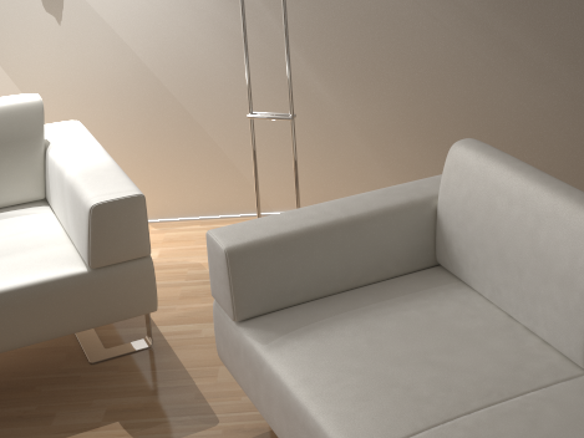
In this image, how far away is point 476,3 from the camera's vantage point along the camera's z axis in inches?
165

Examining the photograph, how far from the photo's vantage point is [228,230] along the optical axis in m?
3.00

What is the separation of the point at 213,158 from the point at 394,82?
797 millimetres

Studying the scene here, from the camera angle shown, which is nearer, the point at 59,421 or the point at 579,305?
the point at 579,305

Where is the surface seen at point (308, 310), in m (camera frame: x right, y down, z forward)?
(0.05, 0.24, 2.95)

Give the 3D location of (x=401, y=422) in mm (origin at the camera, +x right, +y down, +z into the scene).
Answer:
(239, 433, 2438)

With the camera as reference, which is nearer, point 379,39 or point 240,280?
point 240,280

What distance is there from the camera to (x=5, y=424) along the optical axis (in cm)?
332

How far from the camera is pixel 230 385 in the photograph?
3.41 meters

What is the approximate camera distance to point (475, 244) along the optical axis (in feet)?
9.57

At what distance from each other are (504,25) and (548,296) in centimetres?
187

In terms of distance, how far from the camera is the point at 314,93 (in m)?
4.37

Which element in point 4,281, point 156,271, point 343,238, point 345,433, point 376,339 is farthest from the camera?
point 156,271

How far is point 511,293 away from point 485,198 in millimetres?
262

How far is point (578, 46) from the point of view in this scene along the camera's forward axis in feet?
14.0

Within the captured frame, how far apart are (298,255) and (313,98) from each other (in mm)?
1525

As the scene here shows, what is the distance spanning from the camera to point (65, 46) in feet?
14.2

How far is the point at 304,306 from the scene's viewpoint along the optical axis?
2.98 metres

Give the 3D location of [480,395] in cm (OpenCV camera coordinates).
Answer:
(42, 39, 250)

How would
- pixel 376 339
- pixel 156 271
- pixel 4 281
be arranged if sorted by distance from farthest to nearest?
pixel 156 271 > pixel 4 281 > pixel 376 339

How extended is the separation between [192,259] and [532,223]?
183cm

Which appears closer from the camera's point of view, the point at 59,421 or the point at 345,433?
the point at 345,433

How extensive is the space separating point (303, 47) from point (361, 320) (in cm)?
172
